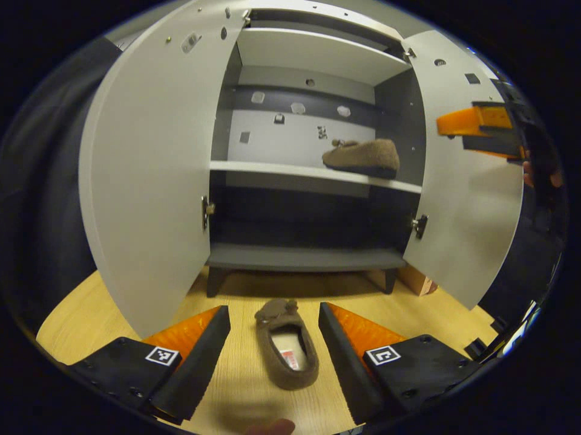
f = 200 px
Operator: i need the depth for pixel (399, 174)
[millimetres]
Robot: I'd estimate 480 mm.
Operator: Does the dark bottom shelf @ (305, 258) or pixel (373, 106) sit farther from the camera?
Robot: Pixel (373, 106), I'd say.
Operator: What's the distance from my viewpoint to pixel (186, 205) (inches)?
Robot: Approximately 9.8 in.
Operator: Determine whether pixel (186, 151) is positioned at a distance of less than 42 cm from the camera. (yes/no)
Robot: Yes
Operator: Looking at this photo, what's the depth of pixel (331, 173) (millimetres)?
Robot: It's about 339 mm away.
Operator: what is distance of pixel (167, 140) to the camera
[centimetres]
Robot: I'd say 16.2 cm.
